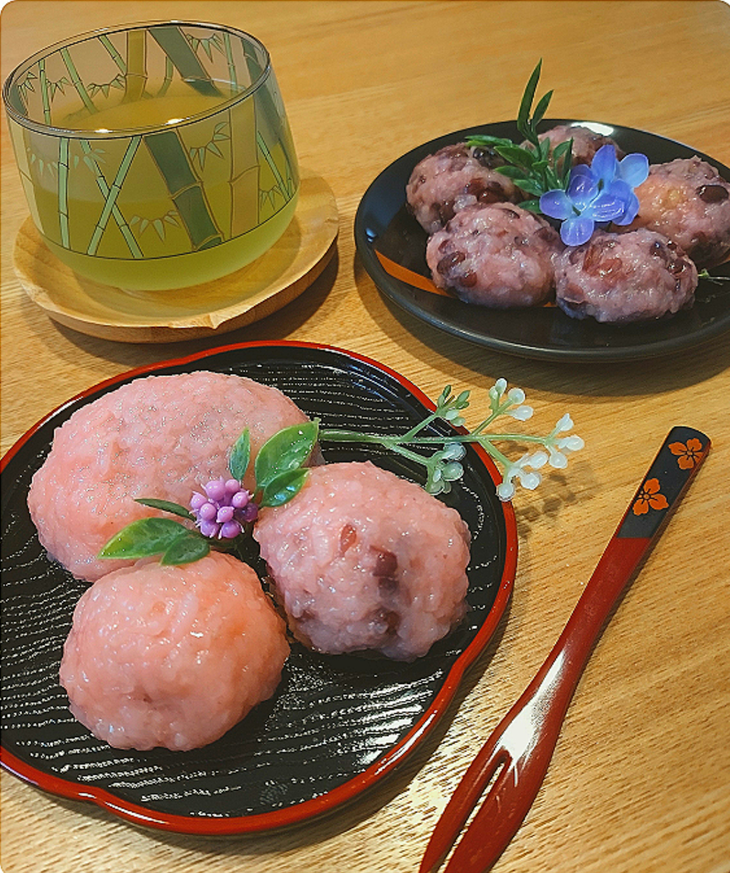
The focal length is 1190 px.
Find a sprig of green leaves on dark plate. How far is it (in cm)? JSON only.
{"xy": [301, 445], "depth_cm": 31.7}
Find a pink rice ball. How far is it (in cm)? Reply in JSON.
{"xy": [143, 457], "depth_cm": 32.0}
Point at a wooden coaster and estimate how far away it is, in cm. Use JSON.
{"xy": [194, 300], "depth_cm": 41.0}
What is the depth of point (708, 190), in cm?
39.2
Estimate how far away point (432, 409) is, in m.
0.353
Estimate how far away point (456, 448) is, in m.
0.334
